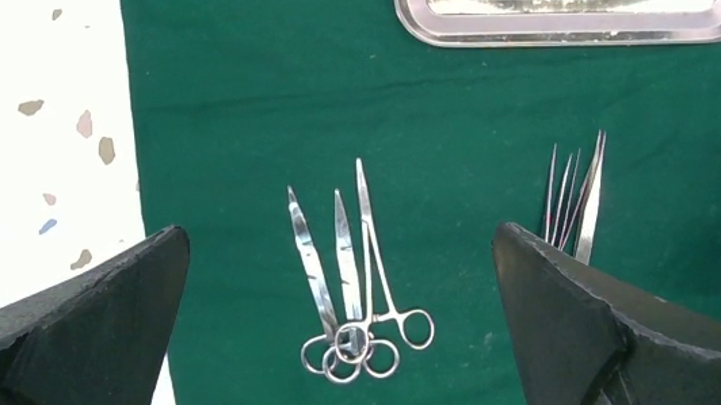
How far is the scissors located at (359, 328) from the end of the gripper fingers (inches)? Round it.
10
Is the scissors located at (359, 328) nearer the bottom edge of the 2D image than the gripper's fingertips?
yes
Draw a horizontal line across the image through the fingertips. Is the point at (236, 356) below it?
yes
